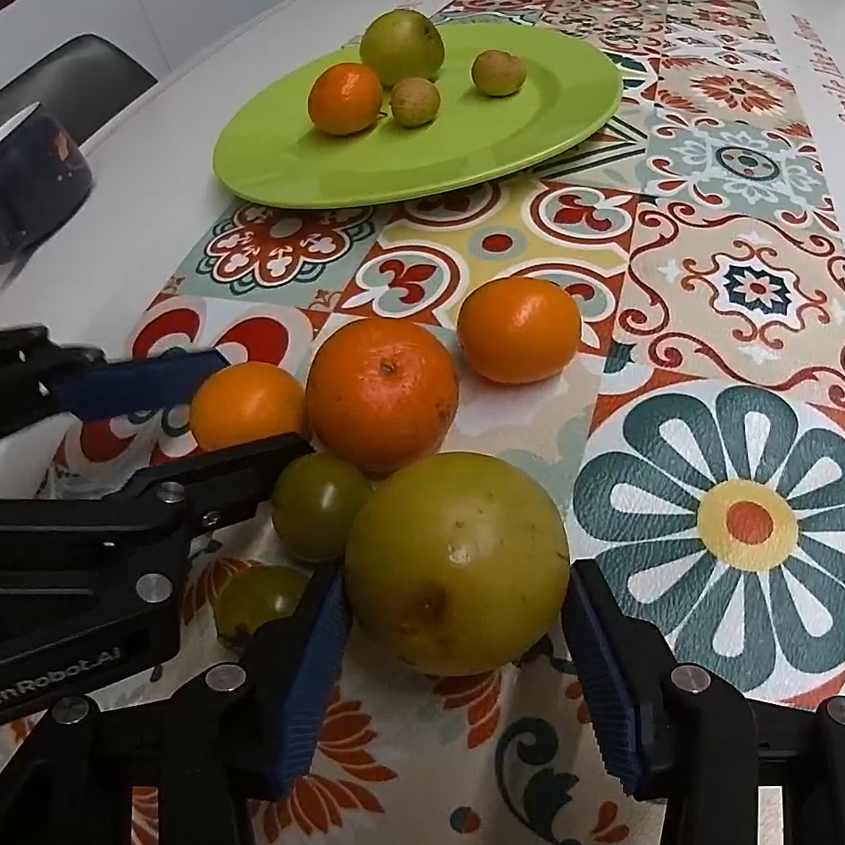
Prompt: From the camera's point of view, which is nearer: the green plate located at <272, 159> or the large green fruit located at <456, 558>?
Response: The large green fruit.

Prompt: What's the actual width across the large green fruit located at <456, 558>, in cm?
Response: 4.4 cm.

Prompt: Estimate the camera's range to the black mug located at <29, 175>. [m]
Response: 0.254 m.

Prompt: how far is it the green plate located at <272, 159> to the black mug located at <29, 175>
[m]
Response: 0.189 m.

